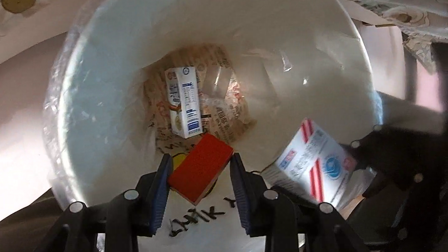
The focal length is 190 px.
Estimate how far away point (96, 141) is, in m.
0.098
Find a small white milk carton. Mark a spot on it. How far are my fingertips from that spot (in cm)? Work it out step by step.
Where the fingertips would meet: pixel (202, 162), depth ≈ 13.1 cm
Small white milk carton: pixel (184, 102), depth ≈ 31.4 cm
Ahead = object depth − fingertip depth = 31.4 − 13.1 = 18.3 cm
Right of the fingertips ≈ -3.1 cm
Down from the fingertips ≈ -5.1 cm
Total distance = √(ahead² + right² + down²) = √(18.3² + (-3.1)² + (-5.1)²) = 19.2 cm
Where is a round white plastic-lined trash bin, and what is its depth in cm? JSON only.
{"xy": [102, 80], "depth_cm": 9.6}
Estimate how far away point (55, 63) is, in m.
0.062
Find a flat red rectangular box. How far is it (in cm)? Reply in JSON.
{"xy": [200, 171], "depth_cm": 10.1}
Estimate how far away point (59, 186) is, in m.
0.071
